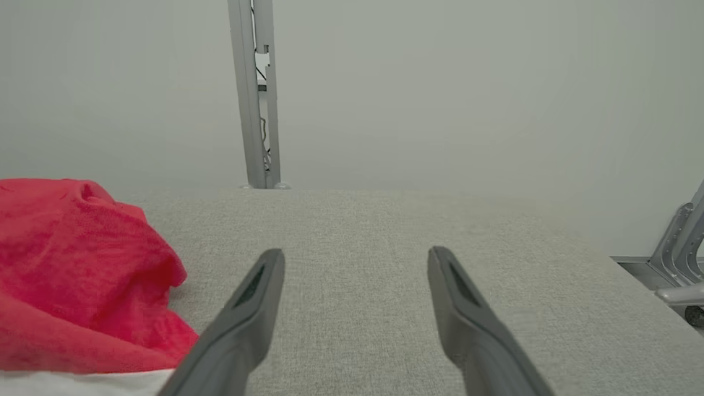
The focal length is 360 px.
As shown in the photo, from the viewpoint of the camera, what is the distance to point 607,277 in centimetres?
32.6

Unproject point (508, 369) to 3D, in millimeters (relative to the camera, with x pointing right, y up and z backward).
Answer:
(30, -33, -65)

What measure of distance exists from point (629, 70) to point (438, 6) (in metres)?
0.406

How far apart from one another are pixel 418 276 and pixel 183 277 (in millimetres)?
178

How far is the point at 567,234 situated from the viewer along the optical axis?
1.302 ft

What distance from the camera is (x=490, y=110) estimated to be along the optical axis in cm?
72.0

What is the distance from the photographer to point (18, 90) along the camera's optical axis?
24.73 inches

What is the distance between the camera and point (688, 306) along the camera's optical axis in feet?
2.524

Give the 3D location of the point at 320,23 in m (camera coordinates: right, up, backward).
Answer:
(-0.055, 0.300, -0.637)

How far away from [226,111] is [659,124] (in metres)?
0.890

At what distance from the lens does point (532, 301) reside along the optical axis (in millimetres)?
275

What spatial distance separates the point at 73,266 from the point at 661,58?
3.136ft

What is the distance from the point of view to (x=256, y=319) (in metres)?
0.078

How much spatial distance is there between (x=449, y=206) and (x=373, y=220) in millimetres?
112

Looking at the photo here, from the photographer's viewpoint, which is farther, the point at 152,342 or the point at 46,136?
the point at 46,136

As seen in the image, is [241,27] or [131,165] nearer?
[241,27]

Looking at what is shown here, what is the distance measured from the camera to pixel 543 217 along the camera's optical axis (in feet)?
1.413

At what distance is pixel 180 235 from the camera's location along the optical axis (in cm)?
31.8

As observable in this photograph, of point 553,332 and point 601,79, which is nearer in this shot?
point 553,332

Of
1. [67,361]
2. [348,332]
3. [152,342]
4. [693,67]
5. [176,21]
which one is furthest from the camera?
[693,67]

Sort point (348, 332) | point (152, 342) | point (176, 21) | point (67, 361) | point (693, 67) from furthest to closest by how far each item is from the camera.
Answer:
point (693, 67), point (176, 21), point (348, 332), point (152, 342), point (67, 361)

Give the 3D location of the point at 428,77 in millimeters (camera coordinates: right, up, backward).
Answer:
(142, 224, -686)

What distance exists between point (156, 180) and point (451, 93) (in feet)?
2.003
